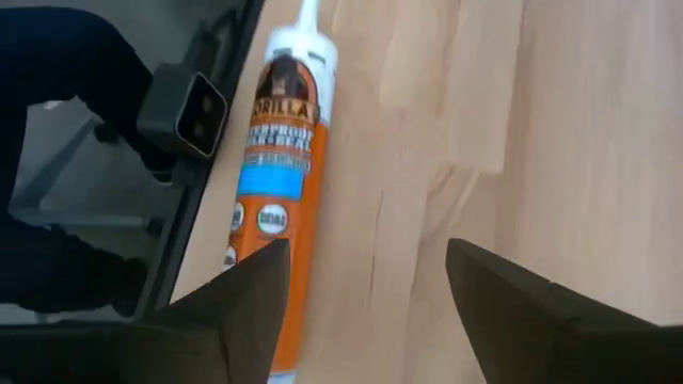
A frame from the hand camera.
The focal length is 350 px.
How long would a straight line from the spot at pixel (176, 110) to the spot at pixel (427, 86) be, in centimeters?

16.8

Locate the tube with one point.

(271, 203)

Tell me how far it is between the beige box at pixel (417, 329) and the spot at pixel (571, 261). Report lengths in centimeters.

Not in this picture

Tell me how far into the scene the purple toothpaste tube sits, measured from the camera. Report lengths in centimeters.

Not visible

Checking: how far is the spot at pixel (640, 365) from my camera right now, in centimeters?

4.6

